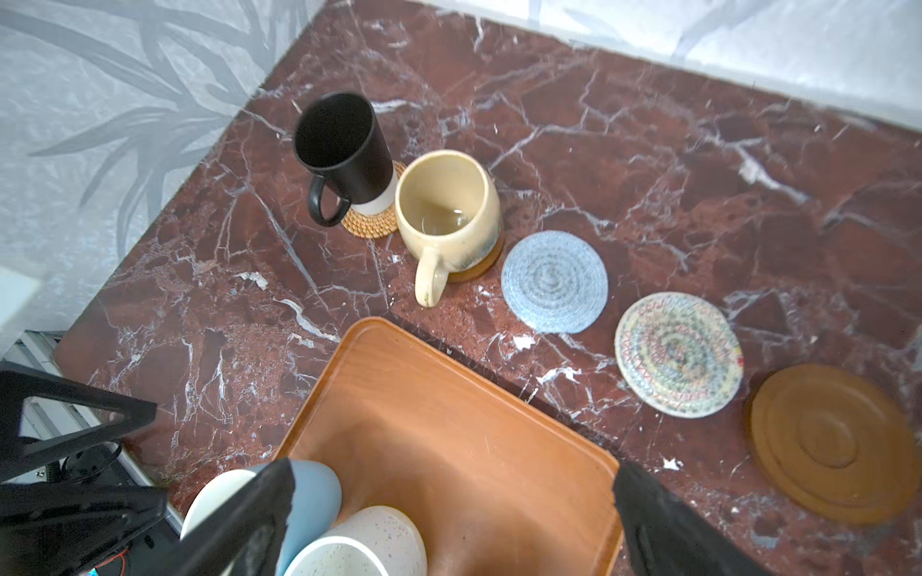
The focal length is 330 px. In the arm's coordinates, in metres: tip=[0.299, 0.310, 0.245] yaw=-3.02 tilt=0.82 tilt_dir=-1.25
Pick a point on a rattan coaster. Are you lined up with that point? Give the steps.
Rattan coaster: pixel (372, 222)
Going straight down, the gripper lands at: (495, 429)
Offset right in the picture ~ -0.140 m
Offset up in the picture ~ 0.225 m
Picture right, in the arm's axes = (cos(yaw), sin(yaw)) = (cos(-3.02), sin(-3.02)) = (-0.993, -0.121)
Picture up, in the arm's axes = (-sin(yaw), cos(yaw)) = (0.121, -0.993)
Move = offset right * picture right + offset up * picture up = -0.140 * (-0.993, -0.121) + 0.225 * (0.121, -0.993) = (0.166, -0.206) m
New position = tip + move = (0.299, 0.310) + (0.166, -0.206) = (0.465, 0.104) m
Distance to move = sqrt(0.166**2 + (-0.206)**2) = 0.265 m
Lined up (within 0.02 m)? 0.265 >= 0.02, so no
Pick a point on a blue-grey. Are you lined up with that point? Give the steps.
Blue-grey: pixel (554, 281)
Going straight down, the gripper lands at: (495, 429)
Offset right in the picture ~ 0.069 m
Offset up in the picture ~ 0.136 m
Picture right, in the arm's axes = (cos(yaw), sin(yaw)) = (cos(-3.02), sin(-3.02)) = (-0.993, -0.121)
Picture up, in the arm's axes = (-sin(yaw), cos(yaw)) = (0.121, -0.993)
Move = offset right * picture right + offset up * picture up = 0.069 * (-0.993, -0.121) + 0.136 * (0.121, -0.993) = (-0.052, -0.143) m
New position = tip + move = (0.299, 0.310) + (-0.052, -0.143) = (0.247, 0.167) m
Distance to move = sqrt((-0.052)**2 + (-0.143)**2) = 0.152 m
Lined up (within 0.02 m)? 0.152 >= 0.02, so no
